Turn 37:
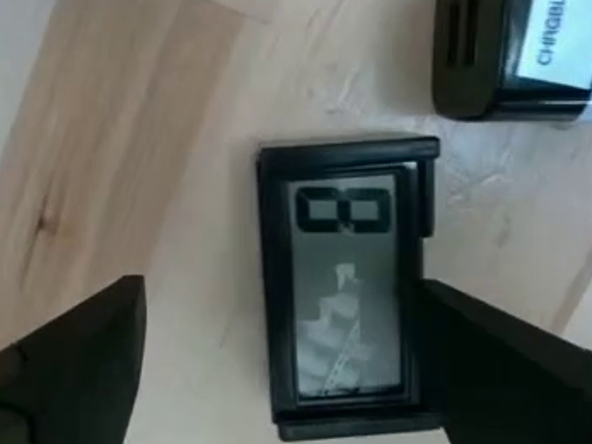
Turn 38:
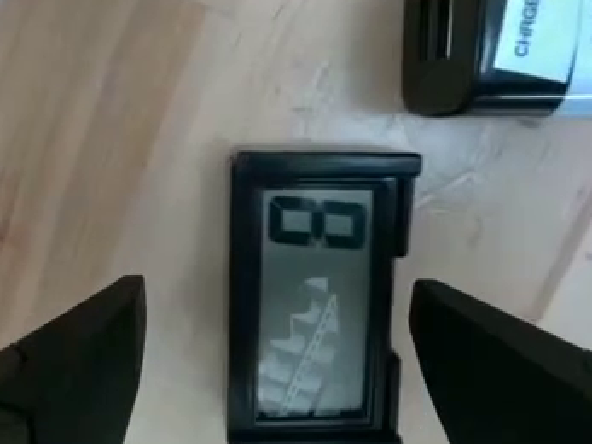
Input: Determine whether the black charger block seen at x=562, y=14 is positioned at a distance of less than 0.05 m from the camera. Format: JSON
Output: {"answer": false}
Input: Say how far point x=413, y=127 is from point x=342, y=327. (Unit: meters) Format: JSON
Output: {"answer_m": 0.04}
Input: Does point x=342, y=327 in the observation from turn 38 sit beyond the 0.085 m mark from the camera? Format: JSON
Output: {"answer": true}
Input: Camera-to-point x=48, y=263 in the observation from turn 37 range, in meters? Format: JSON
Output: {"answer_m": 0.12}
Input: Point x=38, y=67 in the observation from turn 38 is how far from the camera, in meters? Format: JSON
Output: {"answer_m": 0.10}
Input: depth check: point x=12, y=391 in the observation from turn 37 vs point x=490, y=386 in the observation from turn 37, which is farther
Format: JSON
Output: {"answer": "point x=490, y=386 in the observation from turn 37"}
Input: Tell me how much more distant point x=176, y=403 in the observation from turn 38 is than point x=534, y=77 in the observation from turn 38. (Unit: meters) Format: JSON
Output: {"answer_m": 0.03}
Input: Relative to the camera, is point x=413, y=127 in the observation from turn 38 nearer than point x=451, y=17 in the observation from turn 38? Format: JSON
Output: {"answer": false}
